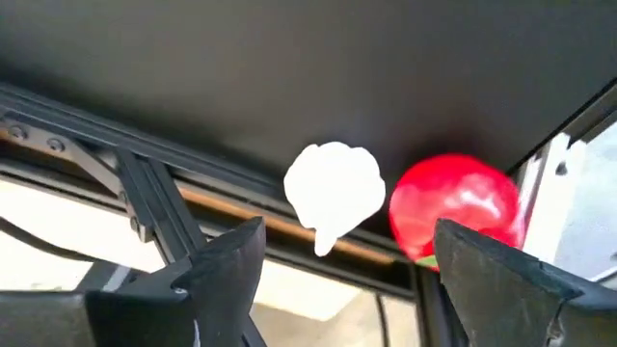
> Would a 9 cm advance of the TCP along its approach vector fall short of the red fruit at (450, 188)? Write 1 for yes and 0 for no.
0
